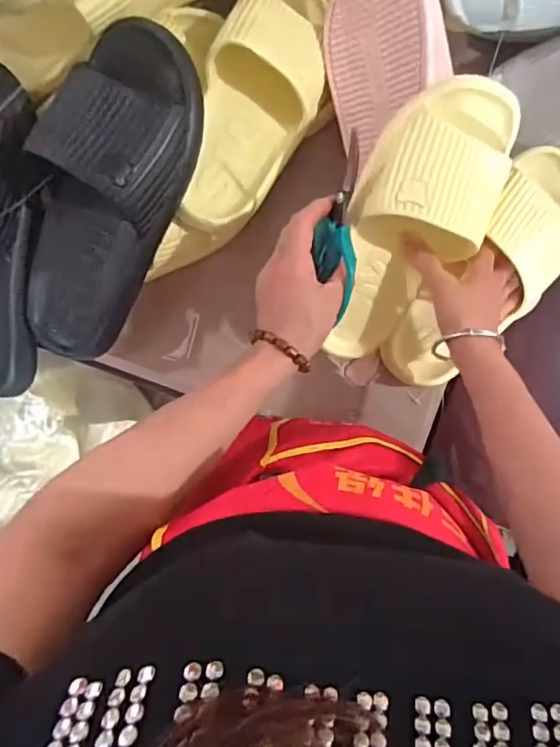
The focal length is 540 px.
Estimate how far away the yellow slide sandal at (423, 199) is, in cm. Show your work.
Edge pixels: (468, 75), (359, 359)
Actual size ≈ 25.1 cm
Size in the image = √((468 − 359)² + (359 − 75)²) = 304 px
Distance from the camera = focal length × actual size / size in the image = 540 × 25.1 / 304 = 44.6 cm
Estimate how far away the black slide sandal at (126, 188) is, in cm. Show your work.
Edge pixels: (175, 36), (37, 347)
Actual size ≈ 28.3 cm
Size in the image = √((175 − 37)² + (347 − 36)²) = 340 px
Distance from the camera = focal length × actual size / size in the image = 540 × 28.3 / 340 = 44.9 cm
